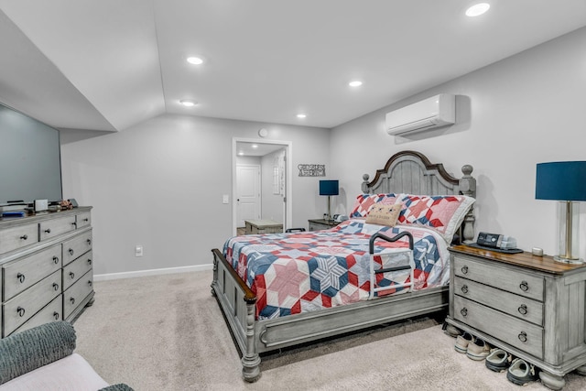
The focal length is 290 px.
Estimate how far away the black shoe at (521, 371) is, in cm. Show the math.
Opposite edges: (506, 371), (535, 371)
Real size across the view ≈ 18.8 cm
Size in pixels = 535 - 506 = 29 px
Depth = focal length * real size / size in pixels = 290 * 18.8 / 29 = 188.0 cm
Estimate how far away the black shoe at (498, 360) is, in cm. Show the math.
Opposite edges: (485, 360), (511, 359)
Real size across the view ≈ 18.3 cm
Size in pixels = sqrt((511 - 485)^2 + (360 - 359)^2) = 26 px
Depth = focal length * real size / size in pixels = 290 * 18.3 / 26 = 204.1 cm
